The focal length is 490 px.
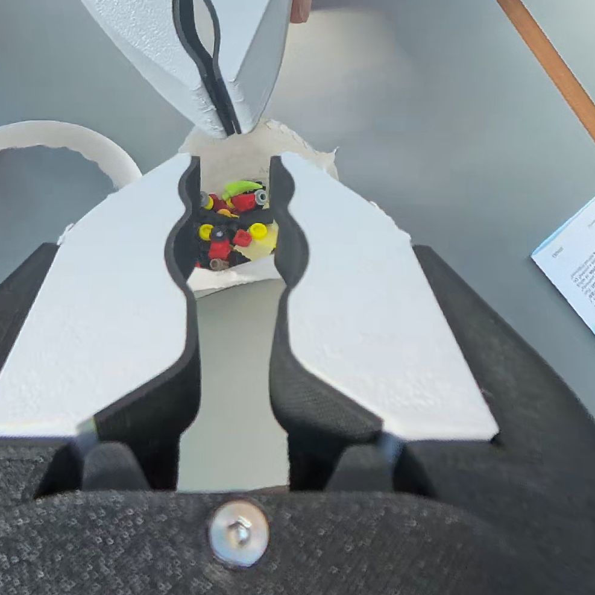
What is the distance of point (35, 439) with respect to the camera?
6.3cm

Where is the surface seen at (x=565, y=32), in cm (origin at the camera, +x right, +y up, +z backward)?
(19.6, 19.8, -35.1)

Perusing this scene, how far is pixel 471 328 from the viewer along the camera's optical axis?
0.275 feet

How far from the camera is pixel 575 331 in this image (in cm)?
31.3

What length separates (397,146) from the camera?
0.980ft

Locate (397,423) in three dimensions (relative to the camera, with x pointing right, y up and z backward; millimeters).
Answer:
(12, -15, -70)

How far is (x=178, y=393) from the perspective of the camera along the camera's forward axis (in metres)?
0.073

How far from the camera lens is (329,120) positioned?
0.946ft

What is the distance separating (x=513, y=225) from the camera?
12.31 inches

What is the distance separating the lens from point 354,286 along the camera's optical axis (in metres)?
0.088

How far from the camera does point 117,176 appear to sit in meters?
0.152

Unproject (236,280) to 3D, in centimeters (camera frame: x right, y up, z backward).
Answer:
(-2.4, 0.9, -18.3)
